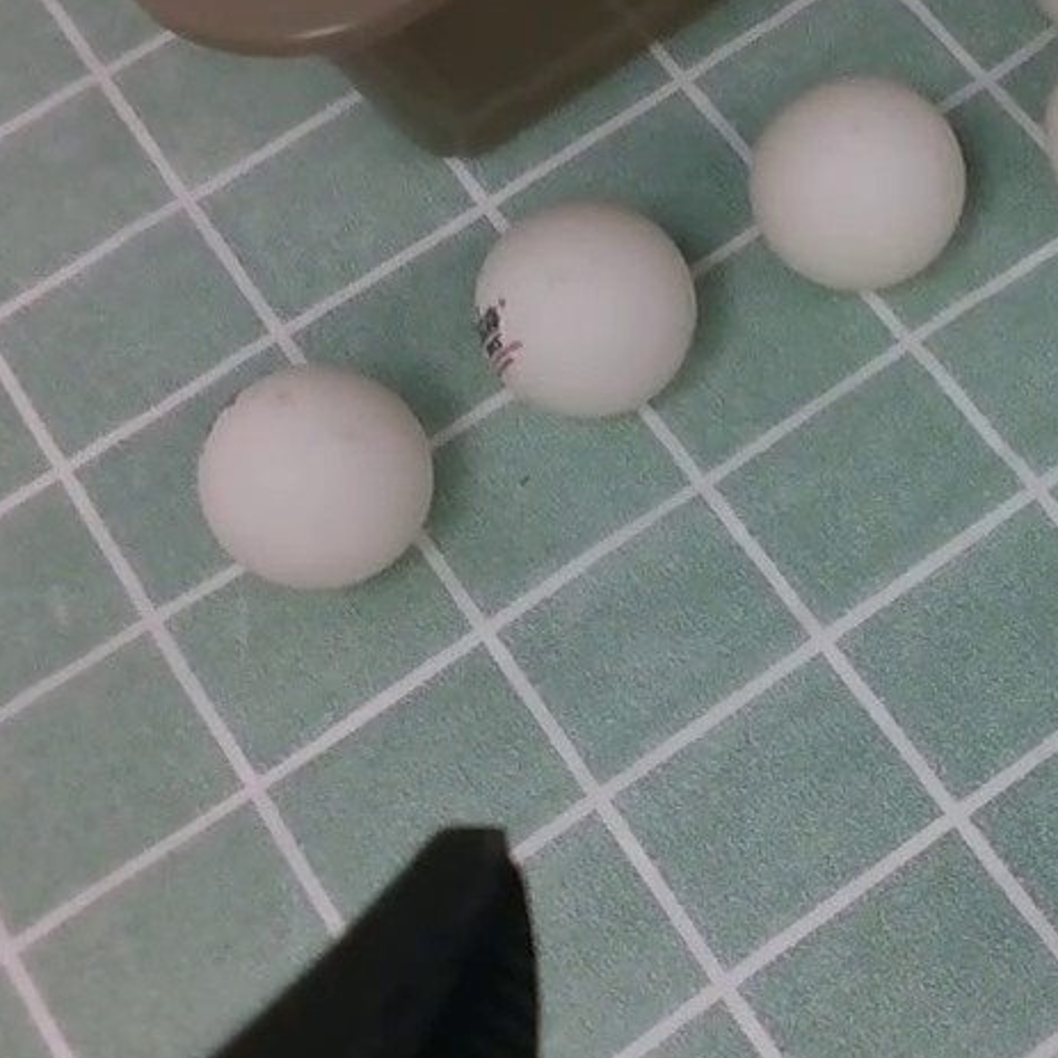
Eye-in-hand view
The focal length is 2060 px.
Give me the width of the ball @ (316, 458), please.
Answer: 4.0 cm
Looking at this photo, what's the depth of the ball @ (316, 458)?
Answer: 35.2 cm
